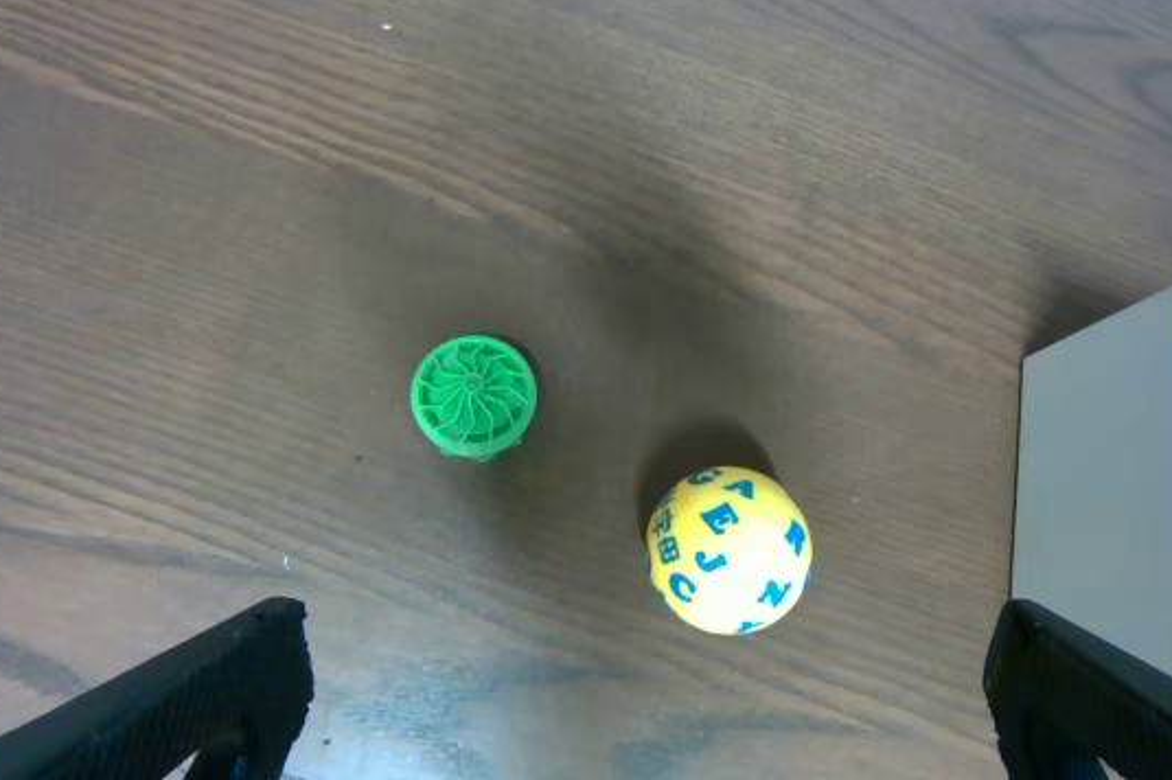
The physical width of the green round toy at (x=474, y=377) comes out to 5.1 cm.
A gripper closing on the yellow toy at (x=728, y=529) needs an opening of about 6.2 cm.
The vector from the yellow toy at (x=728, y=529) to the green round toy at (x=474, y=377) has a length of 12.3 cm.
